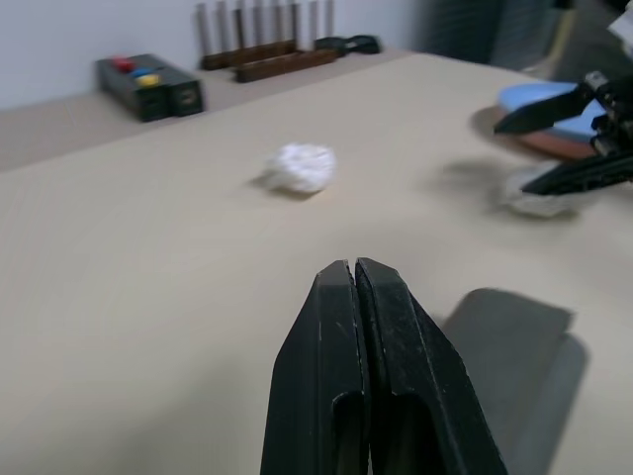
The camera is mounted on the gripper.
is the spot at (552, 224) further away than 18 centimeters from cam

yes

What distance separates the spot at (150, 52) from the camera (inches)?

approximately 23.1 inches

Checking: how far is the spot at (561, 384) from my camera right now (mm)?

approximately 152 millimeters

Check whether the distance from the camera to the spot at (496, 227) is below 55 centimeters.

yes

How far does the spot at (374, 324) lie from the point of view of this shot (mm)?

approximately 69 millimeters

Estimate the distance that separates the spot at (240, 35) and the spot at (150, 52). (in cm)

approximately 16.1 centimeters

